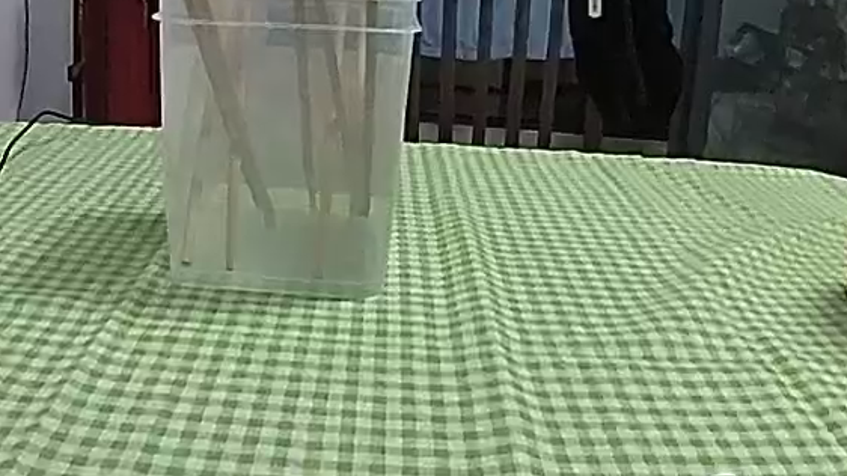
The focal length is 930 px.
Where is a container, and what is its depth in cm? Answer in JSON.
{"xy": [284, 89], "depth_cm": 50.5}
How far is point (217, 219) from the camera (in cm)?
53.7
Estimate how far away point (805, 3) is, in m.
2.185
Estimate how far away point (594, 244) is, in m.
0.648
